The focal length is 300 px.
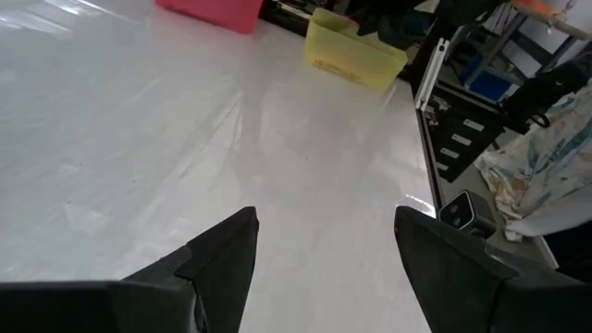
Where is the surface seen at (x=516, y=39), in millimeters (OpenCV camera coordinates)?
(2301, -1386, 3125)

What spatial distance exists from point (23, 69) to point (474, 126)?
0.773 m

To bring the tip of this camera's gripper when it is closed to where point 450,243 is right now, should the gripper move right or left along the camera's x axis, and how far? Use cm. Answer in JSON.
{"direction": "right", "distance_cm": 2.8}

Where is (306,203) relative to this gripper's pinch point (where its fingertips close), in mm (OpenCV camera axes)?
(-2, 13, 187)

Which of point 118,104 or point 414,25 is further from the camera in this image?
point 414,25

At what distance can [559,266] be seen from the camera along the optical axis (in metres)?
1.728

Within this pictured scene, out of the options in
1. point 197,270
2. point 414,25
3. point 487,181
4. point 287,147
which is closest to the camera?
point 197,270

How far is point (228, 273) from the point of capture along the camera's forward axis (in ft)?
0.251

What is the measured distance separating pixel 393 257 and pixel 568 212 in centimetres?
204.9

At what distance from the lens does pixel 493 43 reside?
304.3 centimetres

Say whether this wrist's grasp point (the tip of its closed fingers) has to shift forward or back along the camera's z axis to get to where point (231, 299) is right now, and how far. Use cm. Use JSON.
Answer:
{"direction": "back", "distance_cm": 3.0}

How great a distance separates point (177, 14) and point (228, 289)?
0.580 meters

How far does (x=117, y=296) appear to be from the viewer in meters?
0.038

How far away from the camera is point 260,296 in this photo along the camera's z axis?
0.214m

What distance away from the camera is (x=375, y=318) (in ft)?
0.758

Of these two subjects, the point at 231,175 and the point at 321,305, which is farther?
the point at 231,175

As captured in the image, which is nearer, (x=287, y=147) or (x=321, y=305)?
(x=321, y=305)

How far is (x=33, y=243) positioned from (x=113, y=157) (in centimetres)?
9.1

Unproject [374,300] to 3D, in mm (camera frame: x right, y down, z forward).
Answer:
(61, 105, 242)

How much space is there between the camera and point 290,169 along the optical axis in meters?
0.325

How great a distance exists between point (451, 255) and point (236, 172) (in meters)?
0.245

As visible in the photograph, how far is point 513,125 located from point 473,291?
2.441 feet

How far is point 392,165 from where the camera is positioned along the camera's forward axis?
401 millimetres

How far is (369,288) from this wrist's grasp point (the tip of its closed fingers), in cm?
16.9

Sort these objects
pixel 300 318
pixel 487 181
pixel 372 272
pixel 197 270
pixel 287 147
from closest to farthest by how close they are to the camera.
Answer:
pixel 197 270 → pixel 300 318 → pixel 372 272 → pixel 287 147 → pixel 487 181

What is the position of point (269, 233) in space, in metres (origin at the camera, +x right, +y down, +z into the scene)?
(-0.025, 0.054, 0.256)

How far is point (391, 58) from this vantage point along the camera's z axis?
51.2cm
